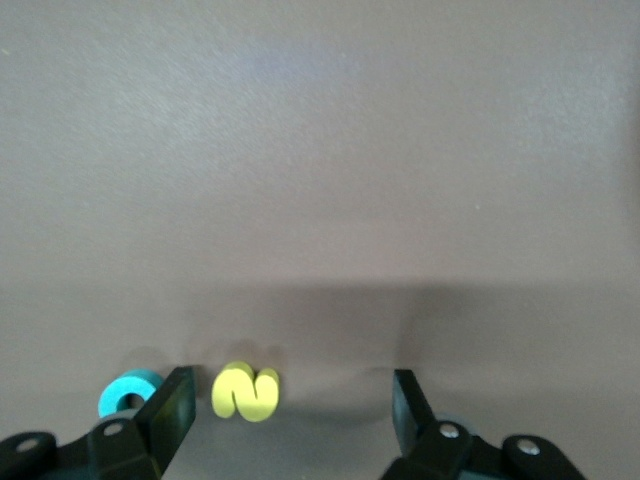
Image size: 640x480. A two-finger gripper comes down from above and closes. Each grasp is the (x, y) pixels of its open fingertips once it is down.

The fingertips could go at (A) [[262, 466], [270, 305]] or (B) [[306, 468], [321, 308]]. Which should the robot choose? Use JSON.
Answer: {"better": "A", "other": "misses"}

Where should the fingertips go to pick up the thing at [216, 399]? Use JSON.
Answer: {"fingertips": [[238, 436], [260, 337]]}

